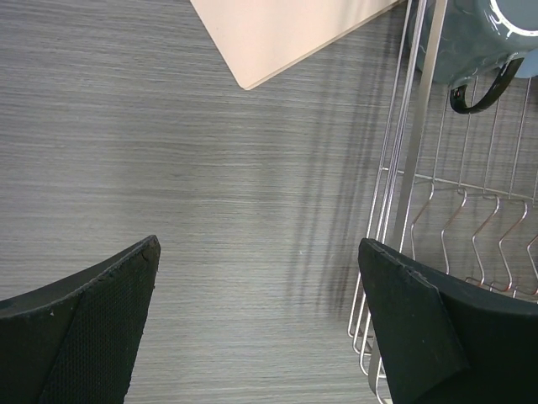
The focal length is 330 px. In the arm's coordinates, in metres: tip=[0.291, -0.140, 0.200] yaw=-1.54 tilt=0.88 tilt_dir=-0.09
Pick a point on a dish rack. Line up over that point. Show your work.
Dish rack: at (455, 206)
Spot straight below the gripper: (238, 220)
Error right in the image: about 0.239 m
Error up in the image: about 0.013 m
Image right, in the arm's axes = (cos(yaw), sin(yaw)) = (cos(-1.54), sin(-1.54)) = (0.031, -1.000)
Image up, in the arm's axes = (-sin(yaw), cos(yaw)) = (1.000, 0.031)
Move = error right * image right + error up * image up = 0.239 * (0.031, -1.000) + 0.013 * (1.000, 0.031) = (0.020, -0.239) m
Goal = tip + move = (0.291, -0.140) + (0.020, -0.239) = (0.311, -0.379) m
Distance to move = sqrt(0.020^2 + (-0.239)^2) = 0.240 m
Lined up before moving (within 0.02 m)? 0.240 >= 0.02, so no
